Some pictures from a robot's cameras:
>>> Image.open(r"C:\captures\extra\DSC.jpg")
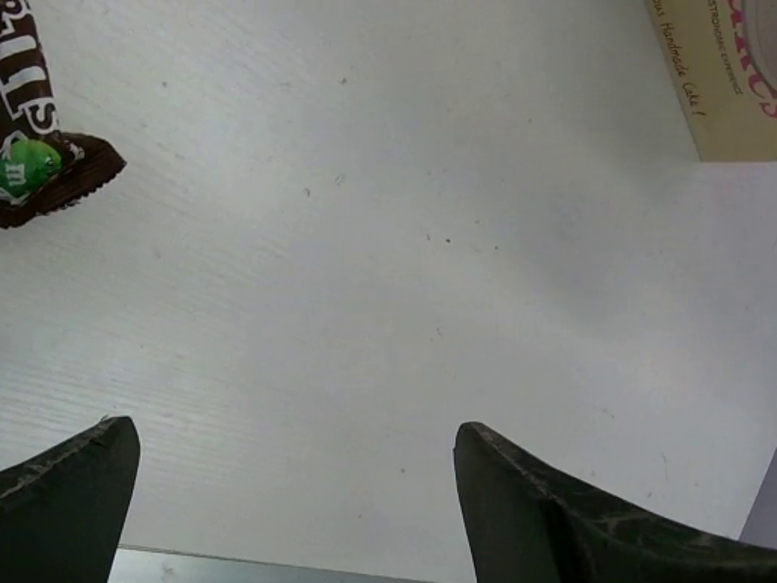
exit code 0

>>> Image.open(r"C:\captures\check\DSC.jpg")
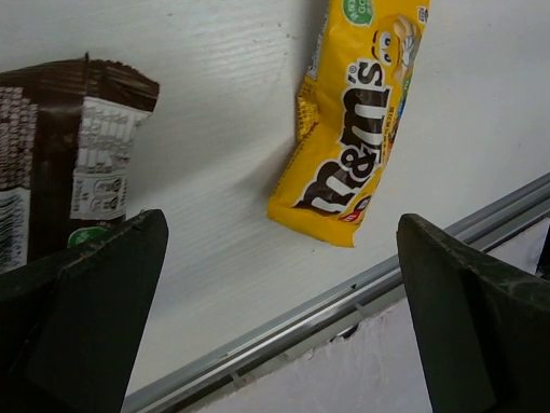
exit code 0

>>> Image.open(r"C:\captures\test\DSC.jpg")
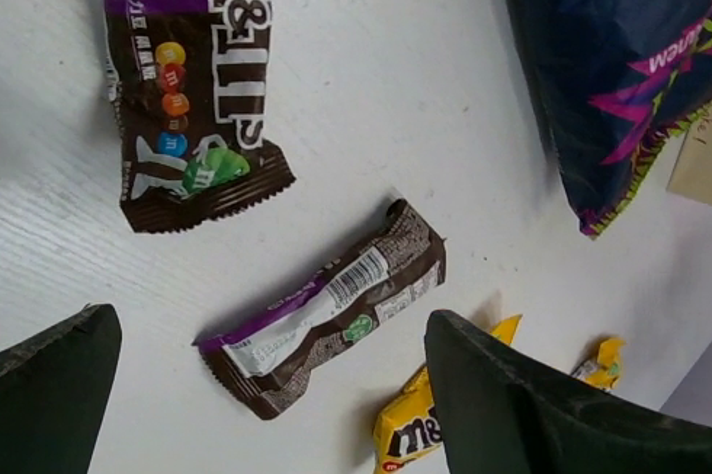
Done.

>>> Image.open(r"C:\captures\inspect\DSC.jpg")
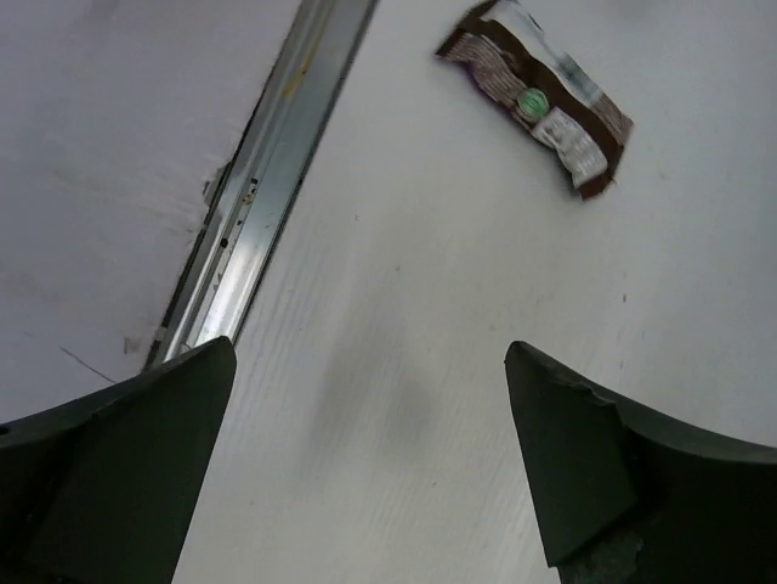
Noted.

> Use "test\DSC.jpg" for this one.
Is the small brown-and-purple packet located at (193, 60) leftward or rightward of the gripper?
left
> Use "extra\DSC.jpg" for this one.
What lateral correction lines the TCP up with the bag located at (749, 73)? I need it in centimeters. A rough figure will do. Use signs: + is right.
27
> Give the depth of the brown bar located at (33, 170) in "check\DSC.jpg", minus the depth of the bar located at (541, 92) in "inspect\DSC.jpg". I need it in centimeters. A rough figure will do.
-14
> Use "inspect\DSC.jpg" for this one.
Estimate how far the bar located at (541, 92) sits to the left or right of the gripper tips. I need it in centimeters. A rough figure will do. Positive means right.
9
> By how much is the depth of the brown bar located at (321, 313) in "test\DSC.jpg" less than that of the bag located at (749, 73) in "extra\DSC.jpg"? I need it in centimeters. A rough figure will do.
10
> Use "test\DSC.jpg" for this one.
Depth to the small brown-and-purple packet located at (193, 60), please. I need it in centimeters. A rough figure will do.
17
